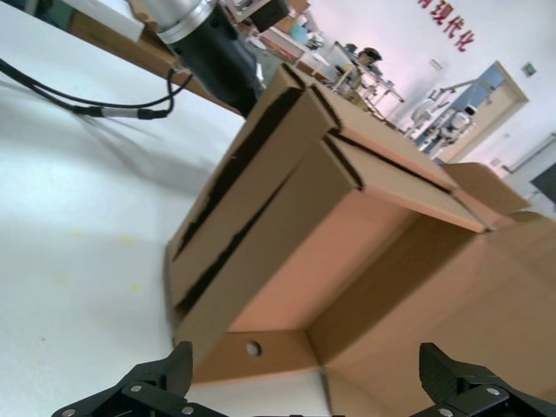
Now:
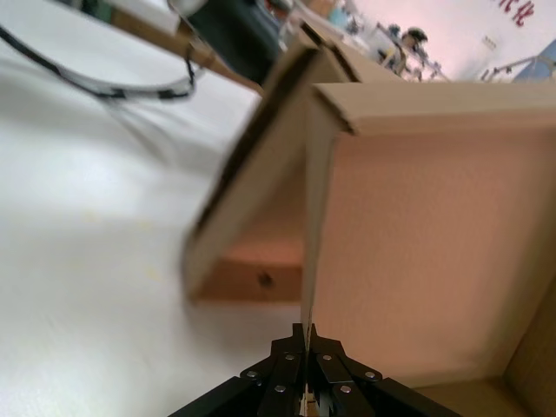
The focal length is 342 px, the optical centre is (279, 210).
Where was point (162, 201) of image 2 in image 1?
[141, 215]
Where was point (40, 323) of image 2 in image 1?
[31, 336]
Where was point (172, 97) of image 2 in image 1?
[151, 116]
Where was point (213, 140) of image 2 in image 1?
[186, 155]
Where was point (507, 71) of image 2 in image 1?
[452, 92]
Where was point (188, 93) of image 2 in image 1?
[166, 112]
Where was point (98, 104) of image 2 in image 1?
[75, 120]
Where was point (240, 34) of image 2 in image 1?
[219, 62]
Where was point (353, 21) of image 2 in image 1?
[313, 39]
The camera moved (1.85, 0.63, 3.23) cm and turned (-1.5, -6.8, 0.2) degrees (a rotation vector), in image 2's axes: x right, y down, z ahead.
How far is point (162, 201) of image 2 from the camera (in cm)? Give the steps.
Same point in image 1: (141, 215)
Lens distortion: small
Without the rotation = (141, 215) rotated by (1.5, 6.8, -0.2) degrees = (186, 206)
Disparity in x = 186 − 162 = 24 px
Pixels from centre = 186 − 279 = -93 px
Depth = (focal length × move right − pixels from centre × move ahead) / disparity = (342 × 1.85 − (-93) × 3.23) / 24 = (632.7 − (-300.39)) / 24 = 933.09 / 24 = 38.9 cm
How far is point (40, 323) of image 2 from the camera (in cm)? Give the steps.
Same point in image 1: (31, 336)
Lens distortion: small
Without the rotation = (31, 336) rotated by (1.5, 6.8, -0.2) degrees = (90, 318)
Disparity in x = 90 − 40 = 50 px
Pixels from centre = 90 − 279 = -189 px
Depth = (focal length × move right − pixels from centre × move ahead) / disparity = (342 × 1.85 − (-189) × 3.23) / 50 = (632.7 − (-610.47)) / 50 = 1243.17 / 50 = 24.9 cm
